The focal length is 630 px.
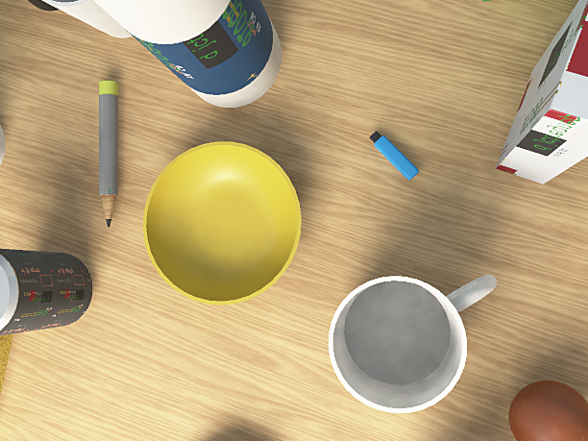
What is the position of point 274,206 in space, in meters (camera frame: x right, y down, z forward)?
(-0.017, -0.012, 0.531)

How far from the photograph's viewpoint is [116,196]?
55.6cm

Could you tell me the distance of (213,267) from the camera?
21.14 inches

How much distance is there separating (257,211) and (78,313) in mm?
179

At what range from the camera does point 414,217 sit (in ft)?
1.705

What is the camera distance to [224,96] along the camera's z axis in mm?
518

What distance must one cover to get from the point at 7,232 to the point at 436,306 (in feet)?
1.279

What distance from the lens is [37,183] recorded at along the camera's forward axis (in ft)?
1.891

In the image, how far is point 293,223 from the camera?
1.675ft

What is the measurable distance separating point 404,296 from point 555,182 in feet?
0.484

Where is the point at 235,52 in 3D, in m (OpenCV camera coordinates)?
(-0.041, -0.118, 0.449)

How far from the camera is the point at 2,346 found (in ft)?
1.810

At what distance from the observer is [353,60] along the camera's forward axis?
53.9cm

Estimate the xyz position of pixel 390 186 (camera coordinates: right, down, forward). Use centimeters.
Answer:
(7.9, -2.7, 52.5)

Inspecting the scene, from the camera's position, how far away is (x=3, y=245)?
1.892 ft

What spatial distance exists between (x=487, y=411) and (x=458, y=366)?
0.111m
